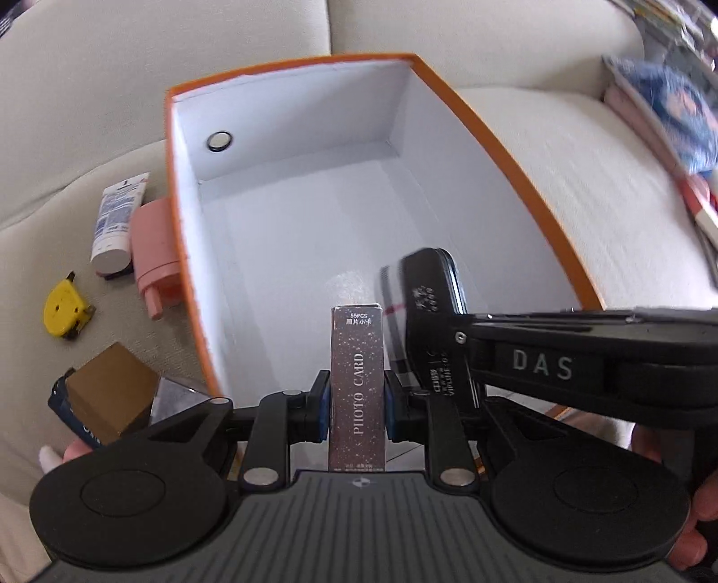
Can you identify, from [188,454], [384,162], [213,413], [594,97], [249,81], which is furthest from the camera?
[594,97]

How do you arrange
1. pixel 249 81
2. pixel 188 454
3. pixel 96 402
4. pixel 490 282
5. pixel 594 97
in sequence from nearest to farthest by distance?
pixel 188 454 → pixel 96 402 → pixel 249 81 → pixel 490 282 → pixel 594 97

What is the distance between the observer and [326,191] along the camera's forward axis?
305 mm

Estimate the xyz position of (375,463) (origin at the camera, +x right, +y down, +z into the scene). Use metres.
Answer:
(0.004, 0.060, 0.111)

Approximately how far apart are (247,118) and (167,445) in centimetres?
26.7

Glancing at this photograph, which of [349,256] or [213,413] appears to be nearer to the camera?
[213,413]

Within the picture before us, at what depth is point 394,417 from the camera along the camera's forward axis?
9.8cm

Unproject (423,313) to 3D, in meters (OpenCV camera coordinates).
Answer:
(0.029, 0.008, 0.163)

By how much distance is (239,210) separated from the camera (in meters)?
0.28

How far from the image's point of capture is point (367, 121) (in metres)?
0.30

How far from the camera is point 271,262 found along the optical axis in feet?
0.88

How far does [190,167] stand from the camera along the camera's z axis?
0.25 meters

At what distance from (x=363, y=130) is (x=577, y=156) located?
33.0 centimetres

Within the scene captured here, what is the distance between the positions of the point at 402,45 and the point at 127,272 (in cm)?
46.4

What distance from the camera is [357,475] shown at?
0.200ft

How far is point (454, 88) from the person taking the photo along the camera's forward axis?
1.527 feet

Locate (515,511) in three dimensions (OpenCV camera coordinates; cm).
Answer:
(2.7, 3.8, 4.6)

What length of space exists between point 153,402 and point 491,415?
0.20 m

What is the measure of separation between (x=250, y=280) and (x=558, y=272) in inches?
9.27

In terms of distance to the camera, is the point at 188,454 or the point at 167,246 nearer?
the point at 188,454

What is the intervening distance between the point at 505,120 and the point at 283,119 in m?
0.33

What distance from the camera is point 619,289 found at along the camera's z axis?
0.969 ft

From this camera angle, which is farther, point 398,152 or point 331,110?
point 398,152
